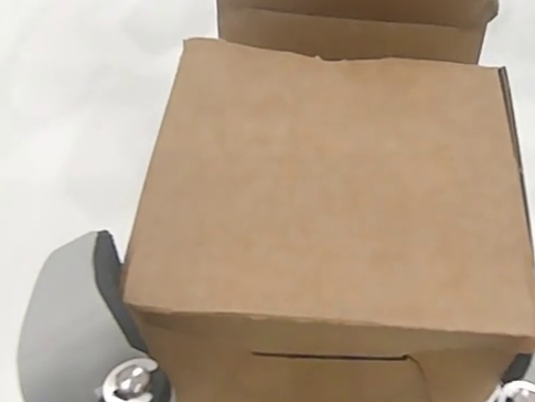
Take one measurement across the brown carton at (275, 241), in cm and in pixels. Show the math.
True span ≈ 7.6 cm
Endpoints: (132, 230), (534, 262)
Apparent span = √((534 − 132)² + (262 − 230)²) = 403 px
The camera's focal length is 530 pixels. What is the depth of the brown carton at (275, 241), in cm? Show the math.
Distance = focal length × true span ÷ apparent span = 530 × 7.6 ÷ 403 = 10.0 cm
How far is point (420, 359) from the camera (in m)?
0.10
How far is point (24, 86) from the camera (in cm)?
22.5
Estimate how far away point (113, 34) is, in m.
0.25
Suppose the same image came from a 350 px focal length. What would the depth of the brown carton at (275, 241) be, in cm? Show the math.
Distance = focal length × true span ÷ apparent span = 350 × 7.6 ÷ 403 = 6.6 cm
